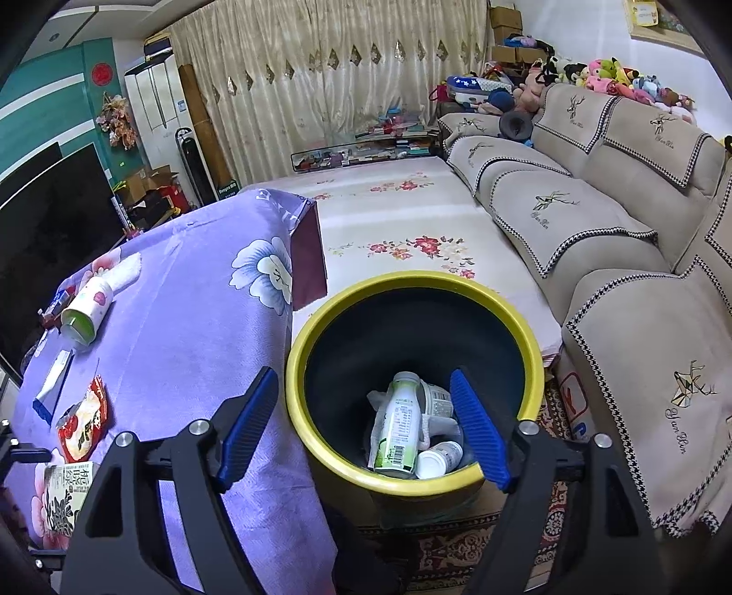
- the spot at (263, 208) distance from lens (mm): 385
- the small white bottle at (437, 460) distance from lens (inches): 11.6
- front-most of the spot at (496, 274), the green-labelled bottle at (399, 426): green-labelled bottle at (399, 426)
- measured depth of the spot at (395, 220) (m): 1.346
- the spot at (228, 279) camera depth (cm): 28.0
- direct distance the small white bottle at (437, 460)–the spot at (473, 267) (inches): 33.5
